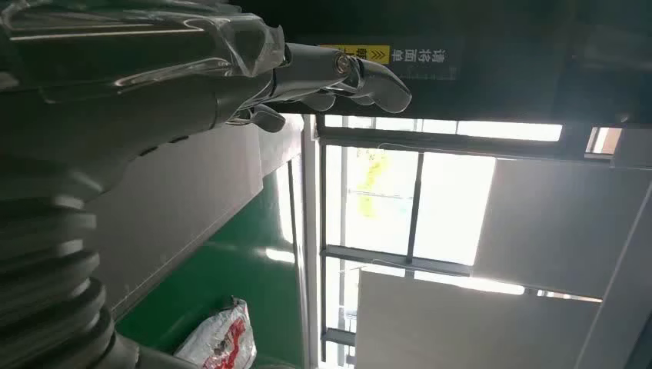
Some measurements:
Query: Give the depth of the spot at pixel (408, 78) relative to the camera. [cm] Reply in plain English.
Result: About 37.1 centimetres.
